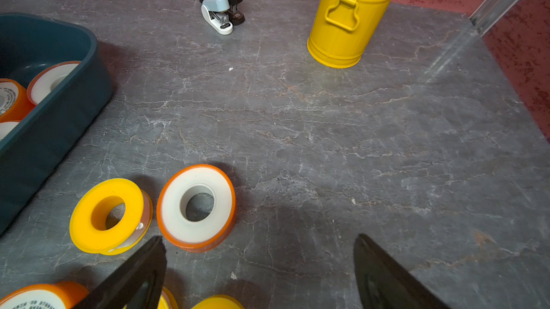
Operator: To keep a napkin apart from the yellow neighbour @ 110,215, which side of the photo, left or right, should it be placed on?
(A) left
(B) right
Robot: B
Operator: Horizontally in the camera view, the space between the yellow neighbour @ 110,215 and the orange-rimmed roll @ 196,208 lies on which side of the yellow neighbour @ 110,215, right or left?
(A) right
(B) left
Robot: A
